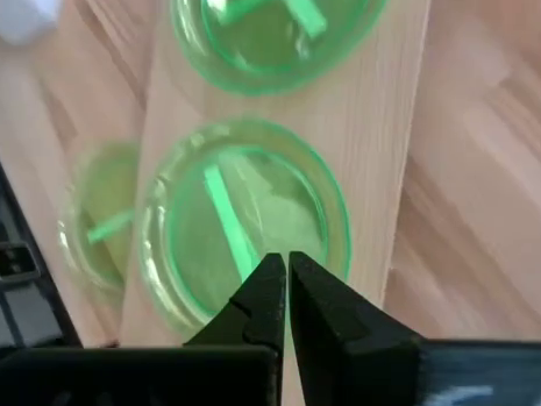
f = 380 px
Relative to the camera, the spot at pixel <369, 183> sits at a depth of 22.6 cm.
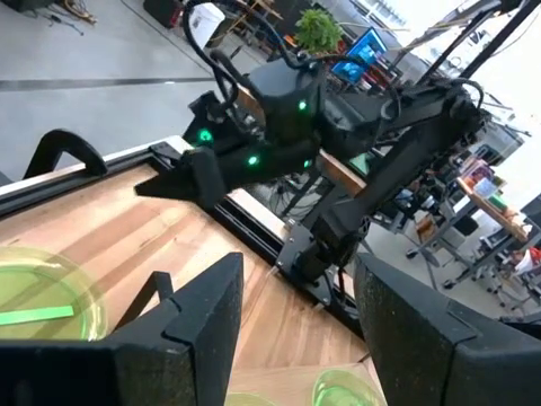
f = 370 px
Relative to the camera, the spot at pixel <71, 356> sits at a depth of 3.4 cm.
